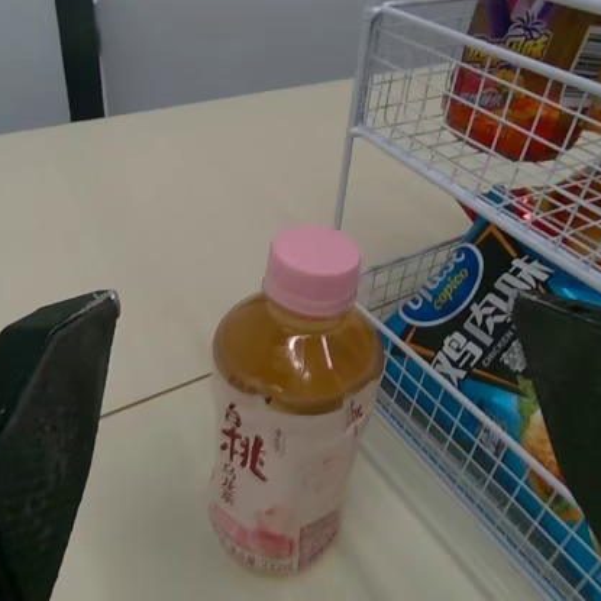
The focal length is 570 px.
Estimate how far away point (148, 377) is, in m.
0.330
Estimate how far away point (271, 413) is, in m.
0.185
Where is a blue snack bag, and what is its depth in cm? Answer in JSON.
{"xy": [456, 322], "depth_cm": 27.6}
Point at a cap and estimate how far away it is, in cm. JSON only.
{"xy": [314, 261], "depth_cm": 17.6}
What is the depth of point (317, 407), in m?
0.182
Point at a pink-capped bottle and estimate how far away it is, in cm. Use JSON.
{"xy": [299, 358], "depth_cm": 18.3}
